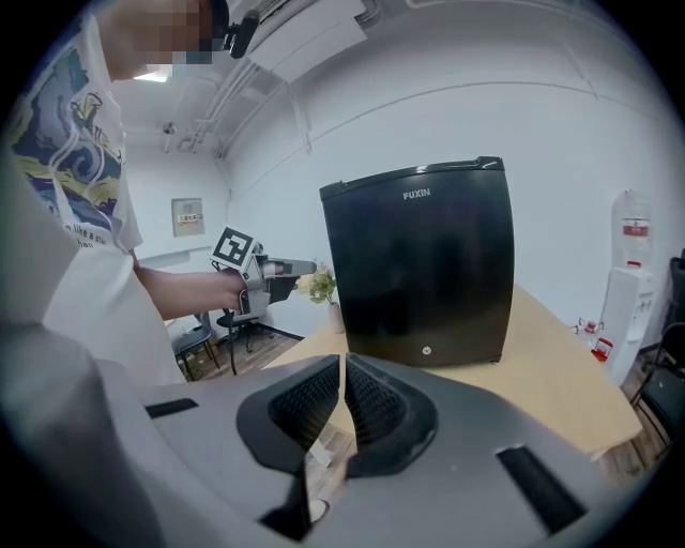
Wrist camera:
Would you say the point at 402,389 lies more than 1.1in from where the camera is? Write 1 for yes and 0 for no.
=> 1
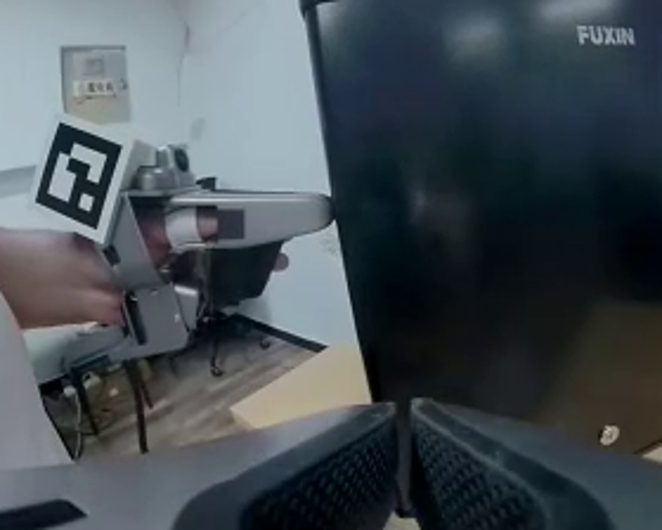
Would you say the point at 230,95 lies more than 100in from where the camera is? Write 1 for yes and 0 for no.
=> 0
